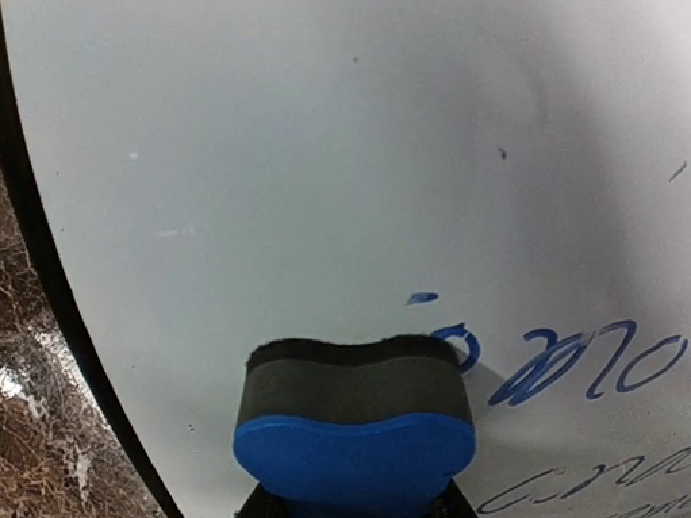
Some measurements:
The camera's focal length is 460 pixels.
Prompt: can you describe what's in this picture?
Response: a blue and dark grey eraser is held against a white board with blue and dark handwriting on it, and a brown marbled surface shows past the board's black edge on the left.

Prompt: how far away is the surface at (218, 491) from the whiteboard at (272, 129)
Roughly is fine.
Response: 100 mm.

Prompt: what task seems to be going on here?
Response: wiping marker writing off a board

Prompt: How long would a straight line from the surface at (369, 256) to the spot at (2, 399) be? Roughly is fine.
Response: 247 mm.

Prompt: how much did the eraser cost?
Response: can't tell from the photo

Prompt: Camera distance of the surface at (162, 442)? Roughly is fine.
Response: 97 mm.

